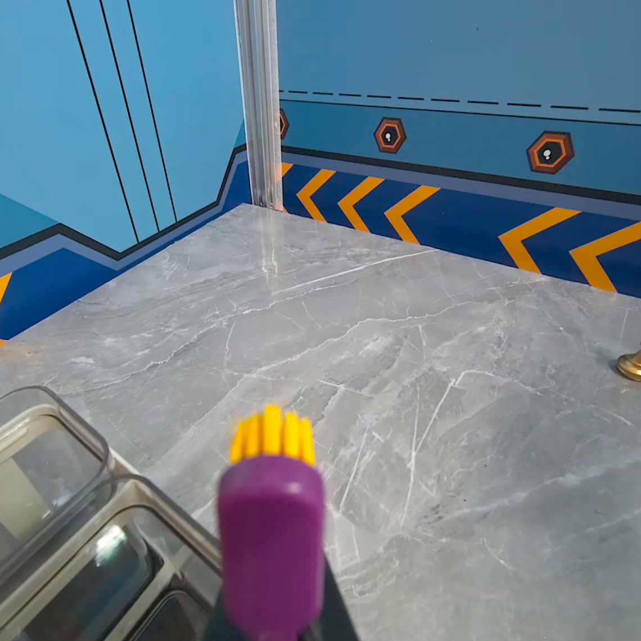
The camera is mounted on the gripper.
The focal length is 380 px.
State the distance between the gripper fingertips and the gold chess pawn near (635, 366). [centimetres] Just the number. 37.4
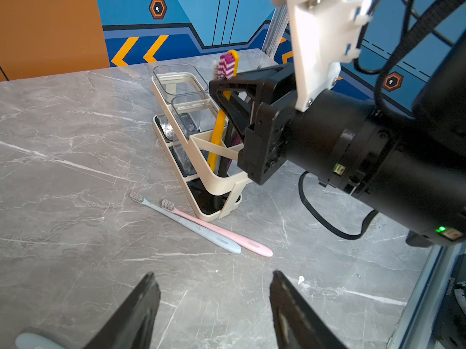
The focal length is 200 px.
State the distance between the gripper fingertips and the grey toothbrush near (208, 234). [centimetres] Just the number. 20.0
